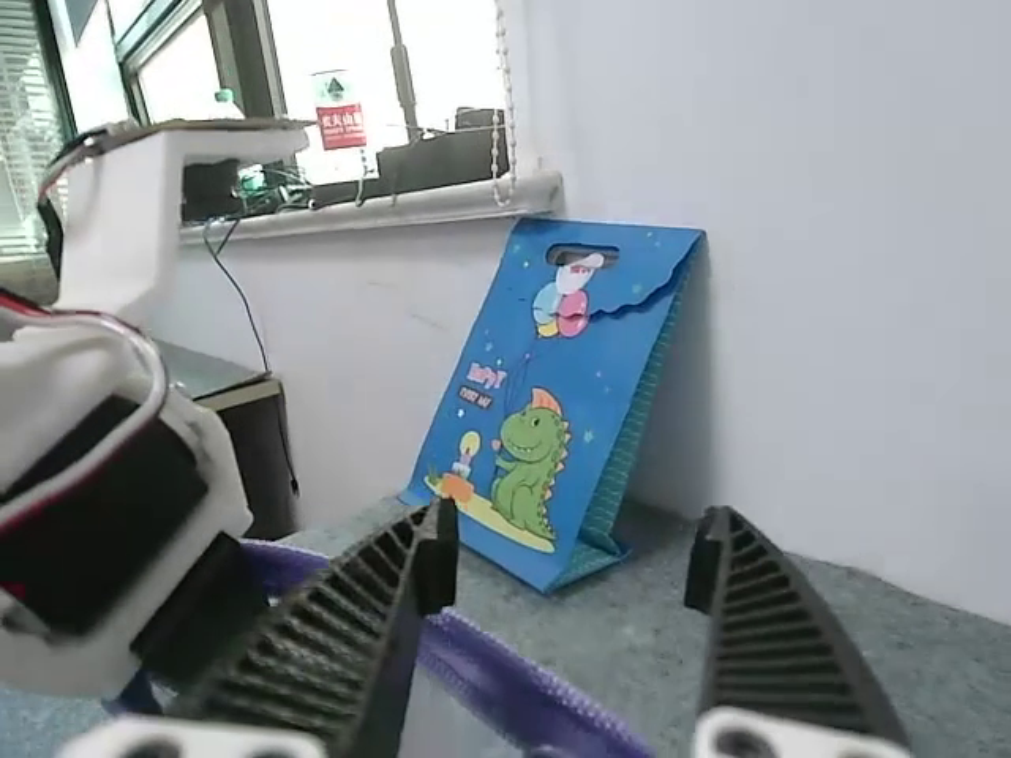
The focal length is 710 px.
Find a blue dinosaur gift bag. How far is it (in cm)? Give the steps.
Pixel: (539, 422)
Opposite edges: (503, 565), (584, 222)
Apparent span = √((584 - 503)² + (565 - 222)²) = 352 px
Actual span ≈ 26.9 cm
Depth = focal length × actual span / apparent span = 710 × 26.9 / 352 = 54.3 cm
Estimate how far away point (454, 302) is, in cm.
74.9
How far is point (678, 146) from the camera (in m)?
0.491
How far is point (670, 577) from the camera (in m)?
0.479
